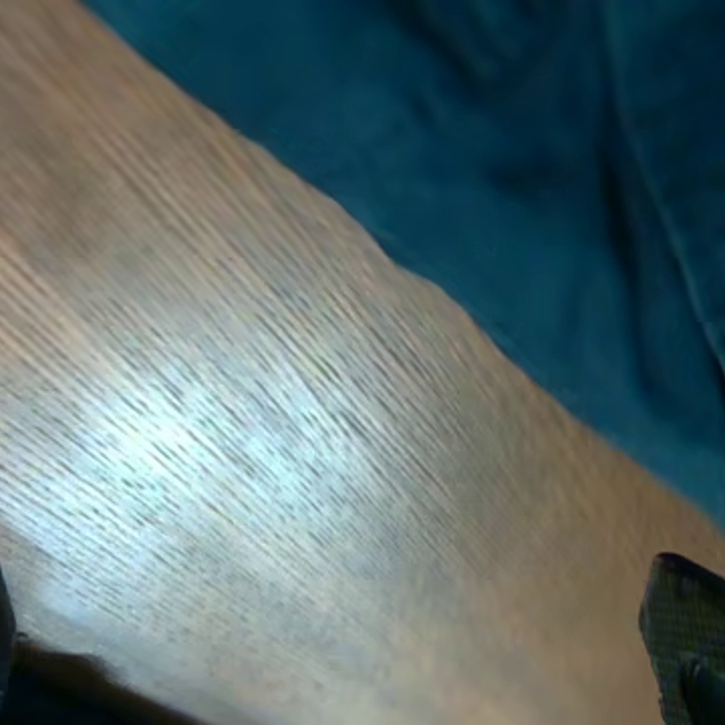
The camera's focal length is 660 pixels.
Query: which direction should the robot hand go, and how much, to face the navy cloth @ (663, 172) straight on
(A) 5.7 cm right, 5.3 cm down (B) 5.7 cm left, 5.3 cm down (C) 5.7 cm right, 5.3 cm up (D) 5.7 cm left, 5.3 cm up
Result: (C)
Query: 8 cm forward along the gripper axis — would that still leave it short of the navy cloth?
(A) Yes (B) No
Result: (B)
